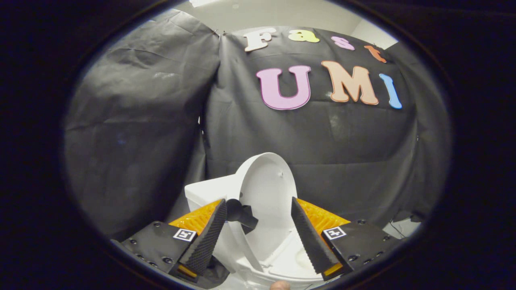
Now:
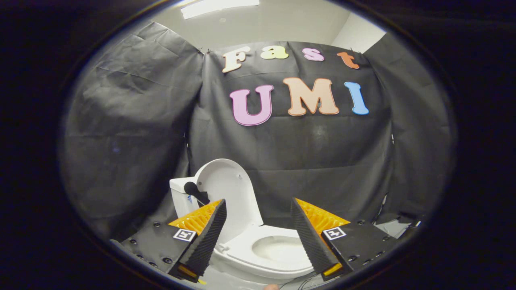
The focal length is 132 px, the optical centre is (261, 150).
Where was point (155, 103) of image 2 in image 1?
[163, 79]
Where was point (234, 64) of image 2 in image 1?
[259, 43]
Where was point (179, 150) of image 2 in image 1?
[192, 139]
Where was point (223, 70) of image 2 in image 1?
[246, 49]
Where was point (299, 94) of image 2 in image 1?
[340, 79]
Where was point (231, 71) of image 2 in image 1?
[255, 50]
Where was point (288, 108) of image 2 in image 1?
[329, 92]
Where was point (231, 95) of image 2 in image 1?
[258, 74]
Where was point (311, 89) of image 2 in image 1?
[351, 76]
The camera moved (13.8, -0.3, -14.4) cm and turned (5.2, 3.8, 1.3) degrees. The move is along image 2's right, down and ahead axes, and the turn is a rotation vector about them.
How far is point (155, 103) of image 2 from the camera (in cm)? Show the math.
In image 1: (163, 79)
Lens distortion: too large to triangulate
Depth ~ 50.4 cm
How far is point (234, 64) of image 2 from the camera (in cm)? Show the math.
In image 1: (259, 43)
Lens distortion: too large to triangulate
Depth ~ 83.1 cm
